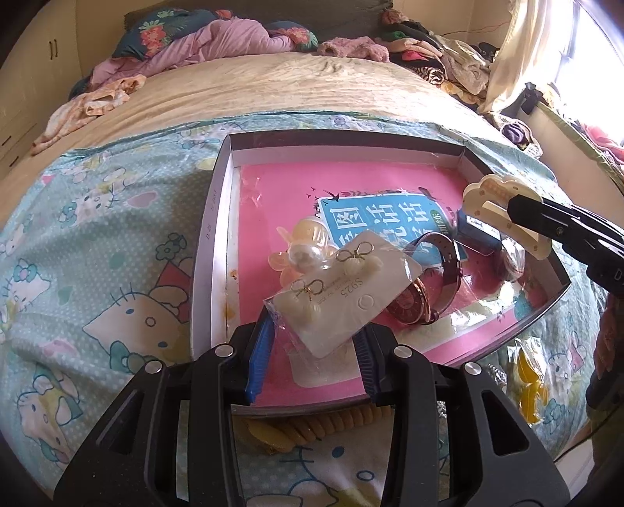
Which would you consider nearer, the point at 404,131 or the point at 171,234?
the point at 171,234

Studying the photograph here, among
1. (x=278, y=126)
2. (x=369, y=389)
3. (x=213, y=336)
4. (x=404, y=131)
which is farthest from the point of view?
(x=404, y=131)

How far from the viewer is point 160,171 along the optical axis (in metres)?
0.217

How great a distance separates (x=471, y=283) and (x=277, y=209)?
170mm

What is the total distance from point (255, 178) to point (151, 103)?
1.622 feet

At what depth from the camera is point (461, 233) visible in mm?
178

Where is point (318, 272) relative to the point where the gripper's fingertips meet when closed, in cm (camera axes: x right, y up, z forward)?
(0.4, 2.4, -2.1)

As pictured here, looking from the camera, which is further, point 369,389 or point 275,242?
point 275,242

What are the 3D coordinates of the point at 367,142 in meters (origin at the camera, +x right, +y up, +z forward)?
(0.061, 0.116, 0.239)

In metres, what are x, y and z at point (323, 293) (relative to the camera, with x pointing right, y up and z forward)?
(0.005, -0.019, 0.101)

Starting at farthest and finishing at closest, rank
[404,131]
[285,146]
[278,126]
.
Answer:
[404,131]
[278,126]
[285,146]

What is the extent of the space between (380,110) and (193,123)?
1.122ft

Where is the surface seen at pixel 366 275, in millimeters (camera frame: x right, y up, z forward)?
(24, -12, 104)

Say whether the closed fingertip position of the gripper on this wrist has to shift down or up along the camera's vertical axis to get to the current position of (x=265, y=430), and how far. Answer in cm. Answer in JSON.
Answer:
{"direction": "down", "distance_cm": 4.8}

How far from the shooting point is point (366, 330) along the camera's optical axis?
90 mm

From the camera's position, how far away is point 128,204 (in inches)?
7.01

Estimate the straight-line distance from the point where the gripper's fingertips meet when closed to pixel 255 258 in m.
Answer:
0.057

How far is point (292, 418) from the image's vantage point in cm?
9.6

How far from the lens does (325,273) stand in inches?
4.25

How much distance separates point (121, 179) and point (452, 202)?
0.376m

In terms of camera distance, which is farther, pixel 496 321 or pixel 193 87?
pixel 193 87

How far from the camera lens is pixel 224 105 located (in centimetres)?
36.5

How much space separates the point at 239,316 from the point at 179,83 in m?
0.819

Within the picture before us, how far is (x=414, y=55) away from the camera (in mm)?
1058

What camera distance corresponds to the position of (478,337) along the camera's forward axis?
0.132m

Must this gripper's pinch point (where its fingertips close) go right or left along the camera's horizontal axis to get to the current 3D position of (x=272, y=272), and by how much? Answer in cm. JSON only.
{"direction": "left", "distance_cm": 2.6}

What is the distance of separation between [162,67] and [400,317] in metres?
1.453
